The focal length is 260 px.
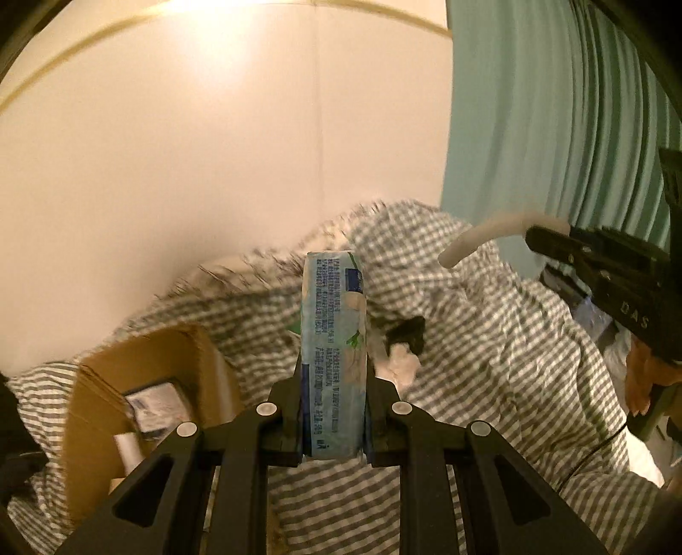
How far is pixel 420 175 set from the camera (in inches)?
21.99

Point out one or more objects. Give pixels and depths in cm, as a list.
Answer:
- blue tissue pack [333, 342]: 9.2 cm

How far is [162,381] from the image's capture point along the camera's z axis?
0.33 metres

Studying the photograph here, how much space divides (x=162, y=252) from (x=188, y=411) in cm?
27.0

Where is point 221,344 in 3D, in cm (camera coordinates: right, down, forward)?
(-20.2, 9.9, 43.8)

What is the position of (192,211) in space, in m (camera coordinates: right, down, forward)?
(-0.234, -0.130, 0.379)

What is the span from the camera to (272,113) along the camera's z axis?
0.34 m

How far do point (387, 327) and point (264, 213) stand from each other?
0.30 meters

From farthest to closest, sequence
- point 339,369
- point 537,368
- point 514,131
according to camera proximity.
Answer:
point 514,131, point 537,368, point 339,369

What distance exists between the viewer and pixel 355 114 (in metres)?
0.41

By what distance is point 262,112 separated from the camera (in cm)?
33.7

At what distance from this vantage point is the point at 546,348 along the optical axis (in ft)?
1.09

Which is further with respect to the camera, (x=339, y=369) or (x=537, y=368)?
(x=537, y=368)

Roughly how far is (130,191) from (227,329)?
0.29m

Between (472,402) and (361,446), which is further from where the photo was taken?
(472,402)

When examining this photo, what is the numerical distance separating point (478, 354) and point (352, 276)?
35.7cm

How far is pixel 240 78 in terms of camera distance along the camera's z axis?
0.932ft

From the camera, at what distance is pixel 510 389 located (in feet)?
1.01
